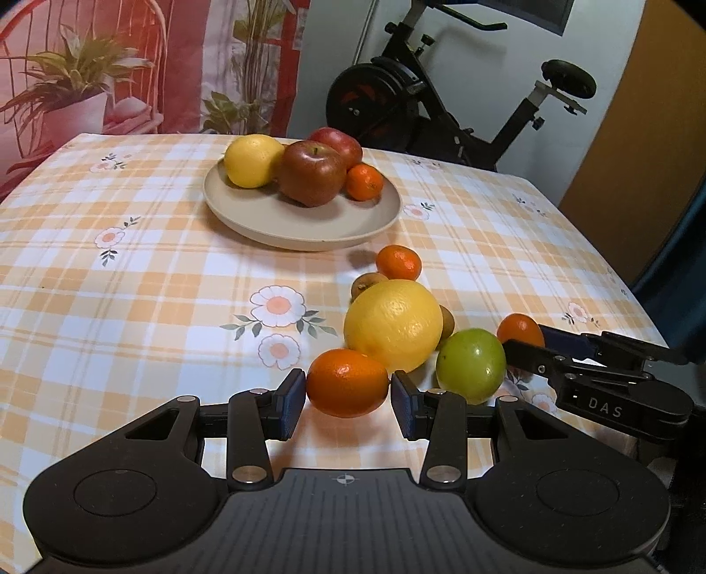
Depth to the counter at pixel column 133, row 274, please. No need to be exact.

Roughly 22 cm.

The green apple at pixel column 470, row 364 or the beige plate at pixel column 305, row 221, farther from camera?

The beige plate.

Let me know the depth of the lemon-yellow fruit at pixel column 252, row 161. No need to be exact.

Roughly 29 cm.

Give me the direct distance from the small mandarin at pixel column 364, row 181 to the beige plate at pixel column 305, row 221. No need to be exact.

Roughly 8 cm.

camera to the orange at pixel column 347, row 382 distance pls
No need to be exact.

Roughly 14 cm.

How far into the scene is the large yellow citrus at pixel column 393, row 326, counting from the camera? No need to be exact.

Roughly 18 cm.

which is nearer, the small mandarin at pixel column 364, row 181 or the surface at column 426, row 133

The small mandarin at pixel column 364, row 181.

